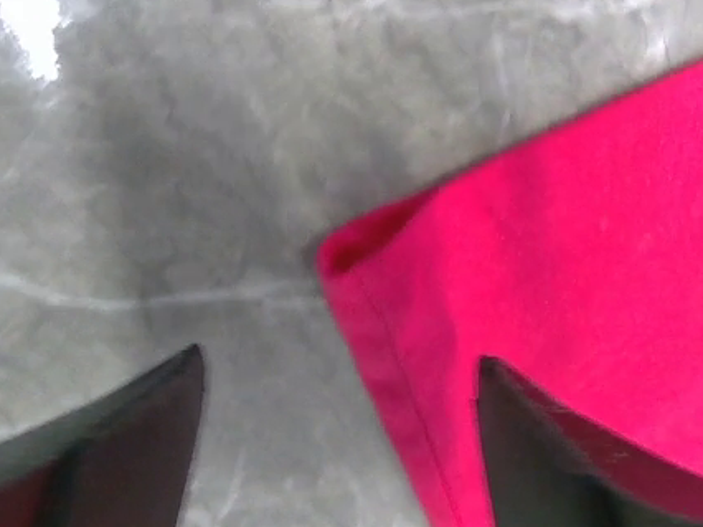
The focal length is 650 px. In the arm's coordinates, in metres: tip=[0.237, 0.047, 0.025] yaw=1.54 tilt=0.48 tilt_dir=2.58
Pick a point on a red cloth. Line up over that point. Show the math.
Red cloth: at (675, 260)
Where the gripper would land: (324, 329)
Offset right in the picture ≈ 0.096 m
Offset up in the picture ≈ 0.011 m
Picture right, in the arm's axes = (cos(yaw), sin(yaw)) = (cos(1.54), sin(1.54)) = (0.031, 1.000)
Picture up, in the arm's axes = (-sin(yaw), cos(yaw)) = (-1.000, 0.031)
Move = offset right × picture right + offset up × picture up = 0.096 × (0.031, 1.000) + 0.011 × (-1.000, 0.031) = (-0.008, 0.096) m
Goal = tip + move = (0.237, 0.047) + (-0.008, 0.096) = (0.229, 0.143) m
Length of the move = √((-0.008)² + 0.096²) = 0.096 m
Already lined up (within 0.02 m)? 0.096 ≥ 0.02, so no
